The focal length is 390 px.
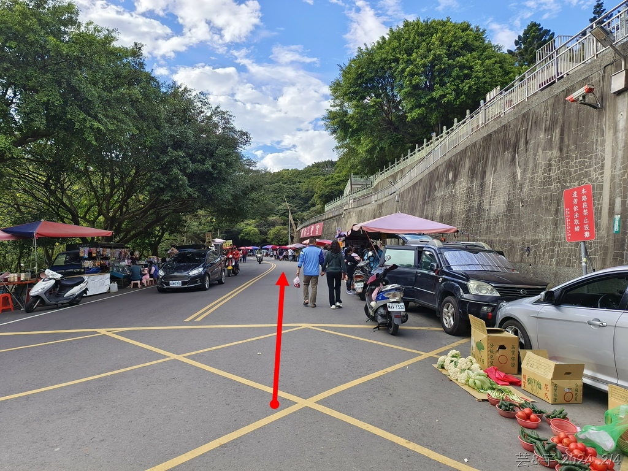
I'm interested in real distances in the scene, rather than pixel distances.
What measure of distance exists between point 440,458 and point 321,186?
7150cm

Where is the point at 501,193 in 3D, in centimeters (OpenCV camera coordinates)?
(731, -164, 1502)

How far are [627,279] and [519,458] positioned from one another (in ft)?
8.13

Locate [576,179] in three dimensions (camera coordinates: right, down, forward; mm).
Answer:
(7569, -1602, 11117)

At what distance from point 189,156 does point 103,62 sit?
22.4 ft

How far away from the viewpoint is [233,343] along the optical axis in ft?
22.0

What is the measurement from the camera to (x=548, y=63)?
518 inches

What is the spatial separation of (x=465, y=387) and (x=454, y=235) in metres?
16.2

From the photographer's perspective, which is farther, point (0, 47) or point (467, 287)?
point (0, 47)

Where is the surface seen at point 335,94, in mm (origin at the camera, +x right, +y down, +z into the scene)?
(2191, -14639, 39875)

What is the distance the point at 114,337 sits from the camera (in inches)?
289

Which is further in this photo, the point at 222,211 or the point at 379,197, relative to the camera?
the point at 379,197

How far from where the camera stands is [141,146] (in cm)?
1659

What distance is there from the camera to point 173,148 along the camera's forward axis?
57.7 ft

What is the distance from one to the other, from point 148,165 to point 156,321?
10.4m

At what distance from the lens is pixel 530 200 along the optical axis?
13.1m

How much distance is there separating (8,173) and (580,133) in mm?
21077

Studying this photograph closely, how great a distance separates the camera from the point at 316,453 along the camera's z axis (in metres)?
3.16

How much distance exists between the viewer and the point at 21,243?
20.9m

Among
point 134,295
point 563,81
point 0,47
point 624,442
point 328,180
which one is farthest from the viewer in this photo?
point 328,180

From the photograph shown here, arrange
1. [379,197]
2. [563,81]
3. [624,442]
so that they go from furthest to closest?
[379,197] → [563,81] → [624,442]

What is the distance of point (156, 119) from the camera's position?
15.1 metres

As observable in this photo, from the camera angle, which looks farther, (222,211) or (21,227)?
(222,211)
